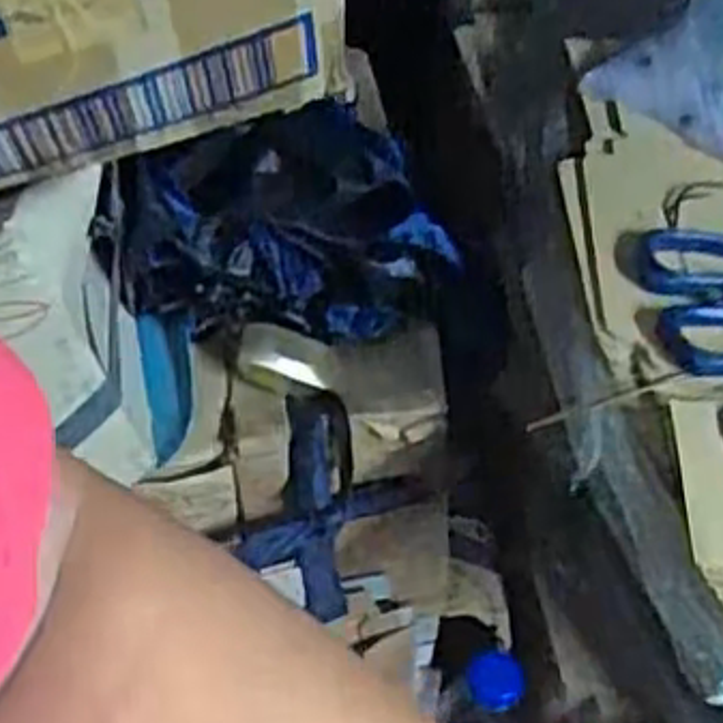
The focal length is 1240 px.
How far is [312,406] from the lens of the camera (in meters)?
0.616

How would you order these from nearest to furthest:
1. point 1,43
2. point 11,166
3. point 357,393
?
point 1,43, point 11,166, point 357,393

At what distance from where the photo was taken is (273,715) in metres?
0.276

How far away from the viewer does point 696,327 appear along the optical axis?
0.532 metres

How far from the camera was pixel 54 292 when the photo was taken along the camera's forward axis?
1.625ft

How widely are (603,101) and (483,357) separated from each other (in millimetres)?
143

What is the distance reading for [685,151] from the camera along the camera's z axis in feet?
2.015

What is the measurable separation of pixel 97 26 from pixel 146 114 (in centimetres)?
5.4

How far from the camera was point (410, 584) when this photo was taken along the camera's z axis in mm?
700

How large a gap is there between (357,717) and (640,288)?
0.311 meters

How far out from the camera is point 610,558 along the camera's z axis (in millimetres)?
678

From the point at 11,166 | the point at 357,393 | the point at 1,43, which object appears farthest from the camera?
the point at 357,393

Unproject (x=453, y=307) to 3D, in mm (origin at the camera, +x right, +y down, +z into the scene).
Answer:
(47, -27, 640)

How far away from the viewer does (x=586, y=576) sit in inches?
26.99

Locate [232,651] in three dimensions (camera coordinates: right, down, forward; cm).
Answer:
(-3.0, 6.7, 28.2)

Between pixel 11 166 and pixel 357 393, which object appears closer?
pixel 11 166

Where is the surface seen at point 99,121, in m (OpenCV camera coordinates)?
(-0.104, -0.094, 0.496)

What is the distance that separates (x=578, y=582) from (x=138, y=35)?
38.9cm

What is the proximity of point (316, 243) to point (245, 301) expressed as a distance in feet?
0.185

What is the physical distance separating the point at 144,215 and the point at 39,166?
7.9 cm

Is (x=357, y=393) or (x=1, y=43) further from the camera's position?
(x=357, y=393)

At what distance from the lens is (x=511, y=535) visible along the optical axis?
2.413ft
